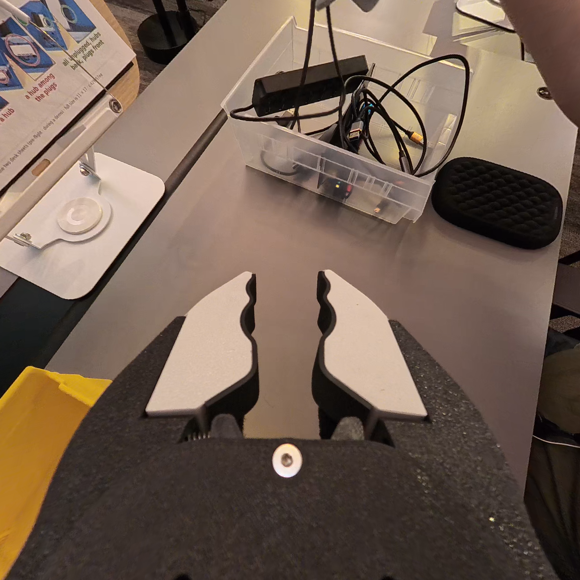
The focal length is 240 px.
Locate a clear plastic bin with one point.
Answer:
(345, 178)

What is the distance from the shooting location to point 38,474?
261 millimetres

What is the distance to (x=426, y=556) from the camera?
0.04 m

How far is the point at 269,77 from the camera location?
31.5 centimetres

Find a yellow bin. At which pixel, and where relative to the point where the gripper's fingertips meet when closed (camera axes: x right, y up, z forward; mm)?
[37,423], offset (-243, -138, 92)

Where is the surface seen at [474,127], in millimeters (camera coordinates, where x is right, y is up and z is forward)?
(333, 294, 439)

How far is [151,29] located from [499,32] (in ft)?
6.29

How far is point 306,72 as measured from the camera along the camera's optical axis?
0.32 meters

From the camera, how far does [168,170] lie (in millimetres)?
405

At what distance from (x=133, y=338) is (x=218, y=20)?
0.69 metres

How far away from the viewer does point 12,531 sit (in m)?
0.26

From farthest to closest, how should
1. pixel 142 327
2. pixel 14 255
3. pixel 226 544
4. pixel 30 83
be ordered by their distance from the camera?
pixel 14 255 → pixel 142 327 → pixel 30 83 → pixel 226 544

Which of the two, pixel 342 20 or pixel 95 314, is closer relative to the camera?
pixel 95 314

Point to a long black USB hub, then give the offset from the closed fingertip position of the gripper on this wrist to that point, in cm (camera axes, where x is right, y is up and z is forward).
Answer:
(310, 81), offset (3.0, 27.7, 18.9)

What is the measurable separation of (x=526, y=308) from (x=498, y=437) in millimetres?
176

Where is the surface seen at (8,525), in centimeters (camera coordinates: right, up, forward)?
(-29.4, -24.6, 25.4)

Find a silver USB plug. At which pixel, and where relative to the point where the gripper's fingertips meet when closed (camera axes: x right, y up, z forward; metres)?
(354, 135), offset (0.094, 0.213, 0.204)

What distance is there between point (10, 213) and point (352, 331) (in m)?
0.31

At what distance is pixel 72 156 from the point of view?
239 mm

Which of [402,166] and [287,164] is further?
[402,166]

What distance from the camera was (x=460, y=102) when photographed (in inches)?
15.04
